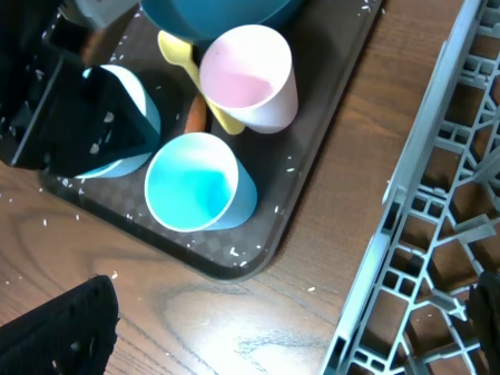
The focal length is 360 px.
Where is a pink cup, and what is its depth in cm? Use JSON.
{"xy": [247, 76], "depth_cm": 33.3}
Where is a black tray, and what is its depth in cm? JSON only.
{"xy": [326, 33], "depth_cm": 37.3}
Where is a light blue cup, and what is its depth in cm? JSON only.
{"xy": [199, 187], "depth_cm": 33.0}
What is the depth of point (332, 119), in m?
0.35
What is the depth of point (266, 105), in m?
0.28
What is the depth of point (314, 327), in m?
0.31
